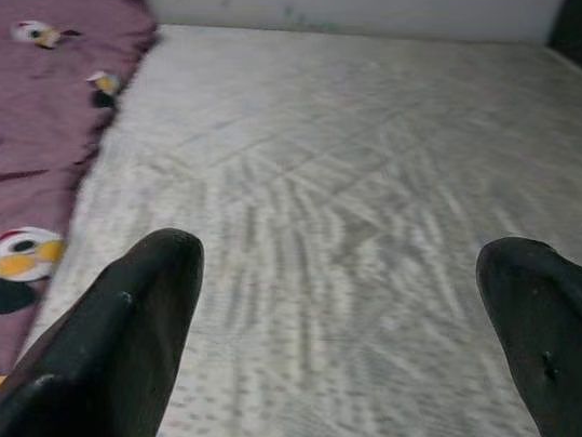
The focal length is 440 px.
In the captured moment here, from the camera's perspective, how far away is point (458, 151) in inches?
32.26

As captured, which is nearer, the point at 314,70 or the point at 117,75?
the point at 117,75

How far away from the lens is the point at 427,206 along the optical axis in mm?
678

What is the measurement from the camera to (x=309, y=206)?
0.659 metres

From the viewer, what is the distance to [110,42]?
1040mm

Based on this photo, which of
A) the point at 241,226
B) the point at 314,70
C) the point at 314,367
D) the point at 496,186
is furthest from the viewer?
the point at 314,70

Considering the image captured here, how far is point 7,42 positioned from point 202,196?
686mm

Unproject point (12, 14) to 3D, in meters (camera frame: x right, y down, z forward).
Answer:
(-0.641, -0.469, 1.053)

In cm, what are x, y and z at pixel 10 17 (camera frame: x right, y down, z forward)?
(-64.2, -45.9, 104.7)

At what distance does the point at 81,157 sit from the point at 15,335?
0.338m

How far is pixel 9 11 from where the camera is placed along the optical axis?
105.9 centimetres

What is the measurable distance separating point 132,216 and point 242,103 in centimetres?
39.6

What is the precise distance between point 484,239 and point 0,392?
64.6cm

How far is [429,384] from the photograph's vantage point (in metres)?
0.434

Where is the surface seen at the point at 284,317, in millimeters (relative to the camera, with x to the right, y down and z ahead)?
(-7, 113, 495)

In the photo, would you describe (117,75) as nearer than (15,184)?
No

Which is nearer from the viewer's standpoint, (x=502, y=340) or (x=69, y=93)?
(x=502, y=340)

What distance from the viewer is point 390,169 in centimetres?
75.5

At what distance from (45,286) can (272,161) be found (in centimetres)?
38.6

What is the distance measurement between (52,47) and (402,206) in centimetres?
86.8

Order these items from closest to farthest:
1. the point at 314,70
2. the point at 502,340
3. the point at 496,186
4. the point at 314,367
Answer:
the point at 502,340
the point at 314,367
the point at 496,186
the point at 314,70

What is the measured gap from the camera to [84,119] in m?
0.786

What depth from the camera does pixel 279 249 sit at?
58.3cm
